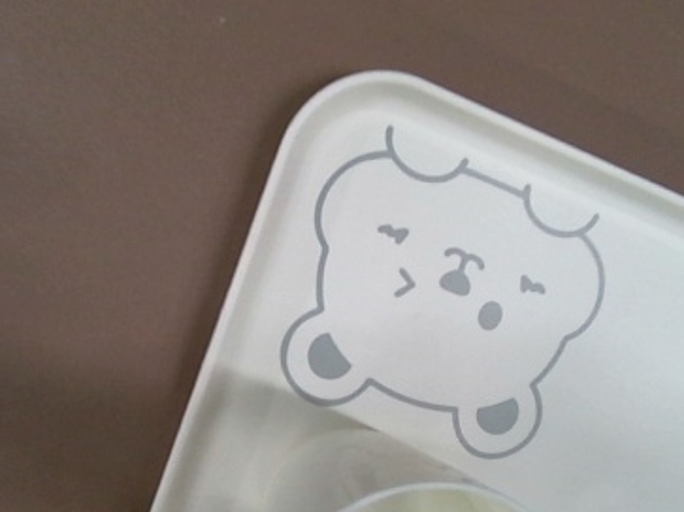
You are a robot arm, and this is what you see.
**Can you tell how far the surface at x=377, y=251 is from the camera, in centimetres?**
23.3 centimetres

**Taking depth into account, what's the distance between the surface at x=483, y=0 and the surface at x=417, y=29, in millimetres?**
23 millimetres

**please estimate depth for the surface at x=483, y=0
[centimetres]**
24.2 centimetres

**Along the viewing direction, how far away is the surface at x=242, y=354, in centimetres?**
22.5 centimetres

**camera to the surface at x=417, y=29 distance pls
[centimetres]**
23.7 centimetres

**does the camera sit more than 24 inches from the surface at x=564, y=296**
no

